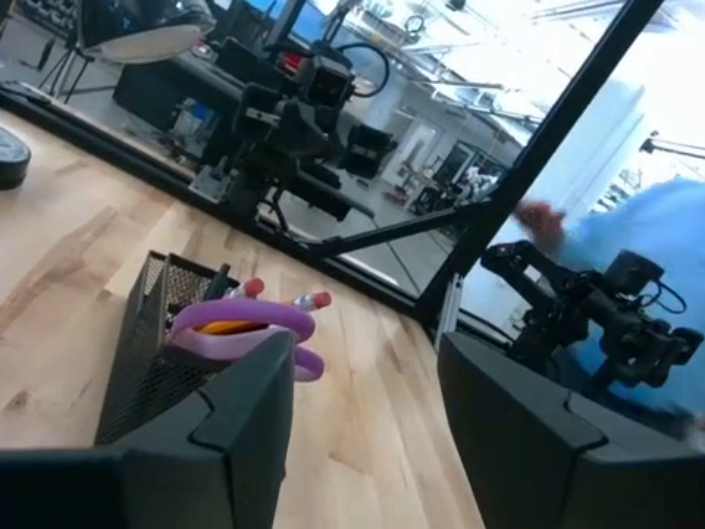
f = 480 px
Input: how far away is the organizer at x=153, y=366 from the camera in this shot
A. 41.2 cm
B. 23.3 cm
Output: B.
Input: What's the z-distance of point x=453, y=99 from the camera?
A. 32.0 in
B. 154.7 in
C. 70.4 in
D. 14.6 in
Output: B.
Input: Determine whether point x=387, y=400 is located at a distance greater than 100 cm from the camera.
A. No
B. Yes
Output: A.
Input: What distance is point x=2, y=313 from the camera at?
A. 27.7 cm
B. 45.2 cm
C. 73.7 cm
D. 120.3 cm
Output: A.
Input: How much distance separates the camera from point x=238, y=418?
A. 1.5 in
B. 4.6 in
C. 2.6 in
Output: C.
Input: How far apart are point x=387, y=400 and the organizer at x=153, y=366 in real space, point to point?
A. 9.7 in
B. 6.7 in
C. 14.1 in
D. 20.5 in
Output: A.
